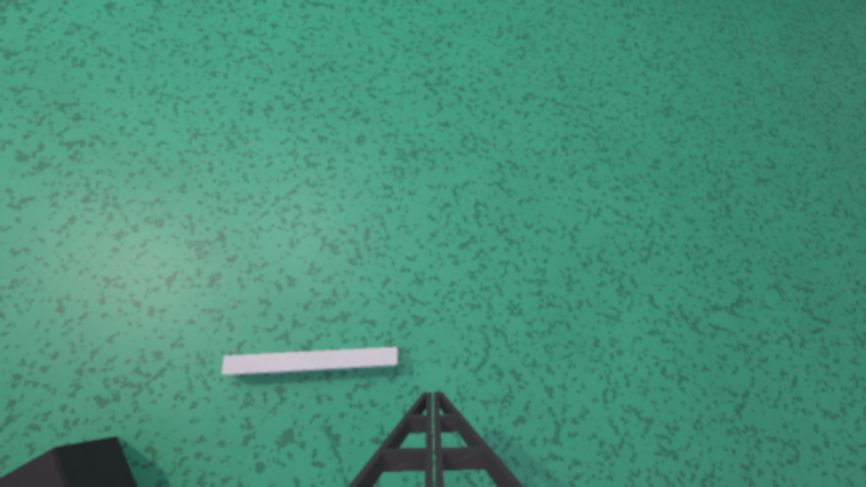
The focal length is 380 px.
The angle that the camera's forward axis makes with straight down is 23 deg.
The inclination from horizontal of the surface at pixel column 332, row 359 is 0 deg.
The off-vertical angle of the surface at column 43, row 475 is 90 deg.
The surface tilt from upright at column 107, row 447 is 0 deg.
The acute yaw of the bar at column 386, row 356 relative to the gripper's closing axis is 3 deg.
